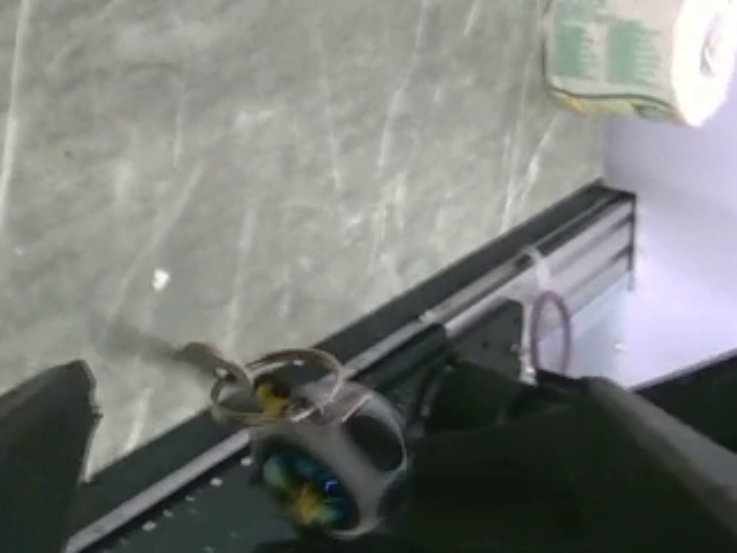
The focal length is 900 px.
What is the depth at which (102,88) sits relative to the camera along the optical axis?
34.6cm

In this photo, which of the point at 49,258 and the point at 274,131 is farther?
the point at 274,131

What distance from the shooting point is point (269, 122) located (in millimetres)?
419

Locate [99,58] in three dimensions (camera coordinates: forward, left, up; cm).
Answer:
(34.3, 10.3, 8.3)

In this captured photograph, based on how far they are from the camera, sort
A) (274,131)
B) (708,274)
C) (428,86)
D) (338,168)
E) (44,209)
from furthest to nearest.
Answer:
(708,274)
(428,86)
(338,168)
(274,131)
(44,209)

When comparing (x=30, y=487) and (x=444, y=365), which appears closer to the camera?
(x=30, y=487)

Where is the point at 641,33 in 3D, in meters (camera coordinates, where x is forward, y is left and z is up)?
(0.547, -0.166, 0.148)

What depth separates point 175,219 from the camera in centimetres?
38.9

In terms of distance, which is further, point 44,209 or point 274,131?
point 274,131

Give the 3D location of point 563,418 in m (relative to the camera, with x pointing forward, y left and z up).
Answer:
(0.163, -0.035, -0.026)

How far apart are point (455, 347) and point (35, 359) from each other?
29.7 centimetres

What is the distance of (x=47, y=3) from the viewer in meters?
0.32

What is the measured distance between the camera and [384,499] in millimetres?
150

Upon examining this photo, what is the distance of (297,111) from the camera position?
43.1 centimetres

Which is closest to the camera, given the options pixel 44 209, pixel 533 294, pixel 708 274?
pixel 44 209

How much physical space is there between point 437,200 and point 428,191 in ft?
0.04

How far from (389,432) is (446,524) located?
0.89 inches

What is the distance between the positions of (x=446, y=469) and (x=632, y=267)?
2.164ft

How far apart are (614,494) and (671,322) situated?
0.70 m

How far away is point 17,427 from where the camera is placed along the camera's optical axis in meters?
0.12

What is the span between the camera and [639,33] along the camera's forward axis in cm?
54.8

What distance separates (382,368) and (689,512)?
1.447 feet

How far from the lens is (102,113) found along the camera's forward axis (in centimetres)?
34.9
